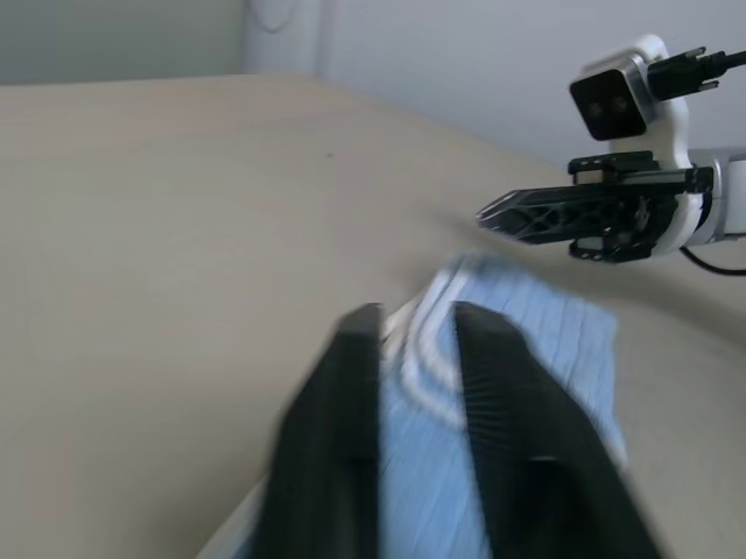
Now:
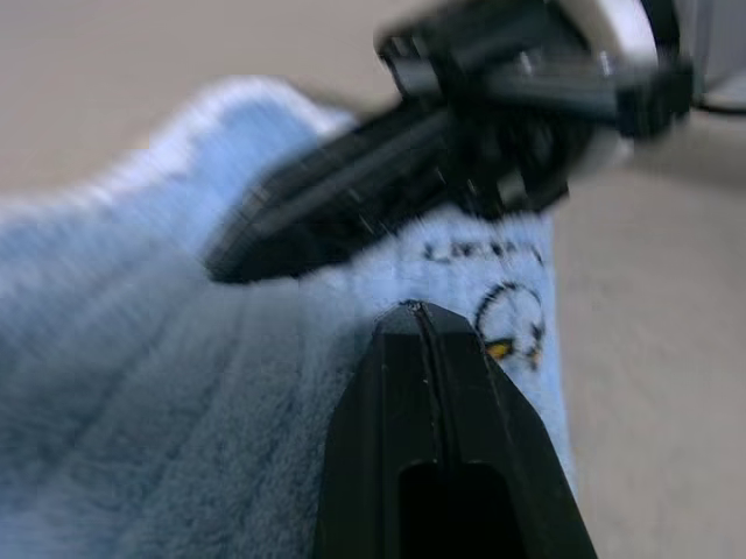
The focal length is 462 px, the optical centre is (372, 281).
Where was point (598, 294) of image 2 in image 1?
[637, 377]
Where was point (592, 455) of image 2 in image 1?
[620, 433]
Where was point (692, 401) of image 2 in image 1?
[676, 432]
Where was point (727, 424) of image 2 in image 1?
[692, 445]
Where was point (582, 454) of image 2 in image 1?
[615, 431]
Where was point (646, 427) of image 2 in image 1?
[648, 433]
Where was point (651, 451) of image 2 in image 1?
[648, 441]
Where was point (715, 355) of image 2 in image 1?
[696, 419]
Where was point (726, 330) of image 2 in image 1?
[708, 412]
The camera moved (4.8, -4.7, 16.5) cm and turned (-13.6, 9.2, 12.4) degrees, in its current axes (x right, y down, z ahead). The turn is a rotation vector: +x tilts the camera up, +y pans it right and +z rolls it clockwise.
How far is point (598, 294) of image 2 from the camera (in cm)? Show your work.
In image 1: (637, 377)
Lens distortion: small
Without the rotation = (637, 377) rotated by (13.6, -9.2, -12.4) degrees = (547, 217)
Parallax in y = 217 − 294 = -77 px
Pixels from centre = 217 − 281 = -64 px
Depth = (focal length × move down − pixels from centre × move ahead) ÷ parallax = (462 × (-4.7) − (-64) × 16.5) ÷ (-77) = (-2171.4 − (-1056)) ÷ (-77) = -1115.4 ÷ (-77) = 14.5 cm
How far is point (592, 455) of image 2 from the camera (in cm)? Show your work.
In image 1: (620, 433)
Lens distortion: small
Without the rotation = (620, 433) rotated by (13.6, -9.2, -12.4) degrees = (538, 270)
Parallax in y = 270 − 455 = -185 px
Pixels from centre = 270 − 281 = -11 px
Depth = (focal length × move down − pixels from centre × move ahead) ÷ parallax = (462 × (-4.7) − (-11) × 16.5) ÷ (-185) = (-2171.4 − (-181.5)) ÷ (-185) = -1989.9 ÷ (-185) = 10.8 cm
